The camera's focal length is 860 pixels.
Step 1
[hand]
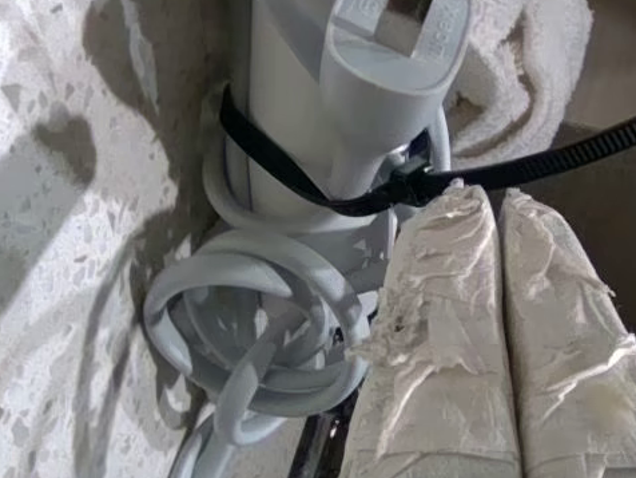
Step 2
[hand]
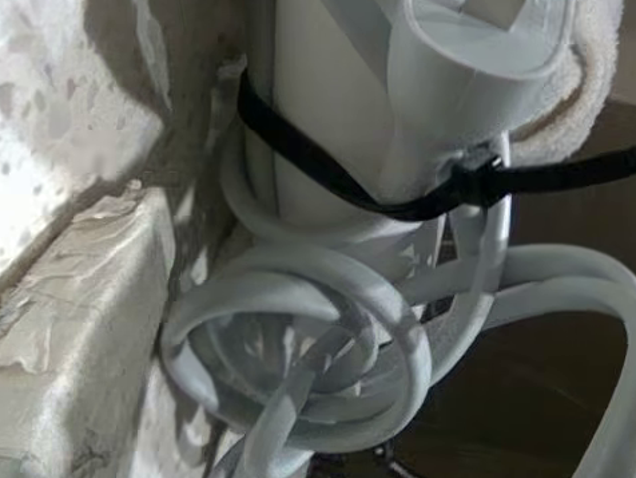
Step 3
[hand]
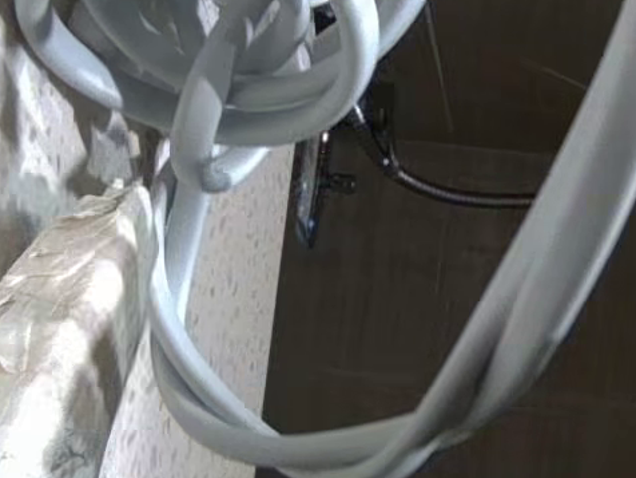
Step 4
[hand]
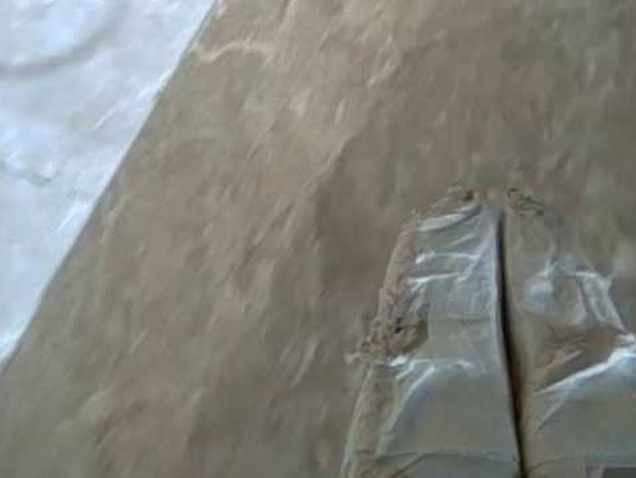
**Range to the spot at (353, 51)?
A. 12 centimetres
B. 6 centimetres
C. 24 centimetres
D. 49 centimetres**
D

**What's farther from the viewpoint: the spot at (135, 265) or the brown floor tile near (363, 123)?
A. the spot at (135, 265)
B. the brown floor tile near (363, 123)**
A

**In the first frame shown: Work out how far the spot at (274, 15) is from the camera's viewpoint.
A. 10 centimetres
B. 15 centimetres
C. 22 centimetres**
B

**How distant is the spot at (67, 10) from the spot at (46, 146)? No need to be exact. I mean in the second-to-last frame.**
2 centimetres

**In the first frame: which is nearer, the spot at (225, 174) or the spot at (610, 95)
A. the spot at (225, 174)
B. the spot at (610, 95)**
A

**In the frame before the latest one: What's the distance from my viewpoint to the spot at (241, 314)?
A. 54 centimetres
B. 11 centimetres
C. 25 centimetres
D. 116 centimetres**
C

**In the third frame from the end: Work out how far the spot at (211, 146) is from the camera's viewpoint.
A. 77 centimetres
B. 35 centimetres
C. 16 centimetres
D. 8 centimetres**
C

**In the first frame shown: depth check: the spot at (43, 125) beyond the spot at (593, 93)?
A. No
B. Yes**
A

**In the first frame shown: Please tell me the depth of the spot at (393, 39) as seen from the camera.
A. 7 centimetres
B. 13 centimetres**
B

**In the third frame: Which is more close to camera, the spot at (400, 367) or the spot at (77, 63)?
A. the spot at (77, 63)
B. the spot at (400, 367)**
A

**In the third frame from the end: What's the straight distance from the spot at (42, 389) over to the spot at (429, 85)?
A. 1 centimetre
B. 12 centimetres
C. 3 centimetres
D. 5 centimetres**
D

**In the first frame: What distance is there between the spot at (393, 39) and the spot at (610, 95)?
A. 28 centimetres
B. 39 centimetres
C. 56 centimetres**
A

